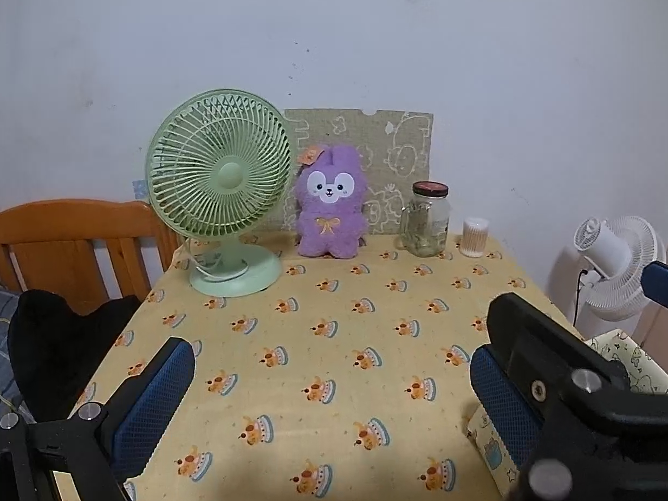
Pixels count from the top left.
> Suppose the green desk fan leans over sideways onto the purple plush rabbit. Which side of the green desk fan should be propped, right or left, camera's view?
Right.
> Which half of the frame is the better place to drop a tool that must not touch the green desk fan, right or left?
Right.
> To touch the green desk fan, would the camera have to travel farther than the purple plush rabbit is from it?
No.
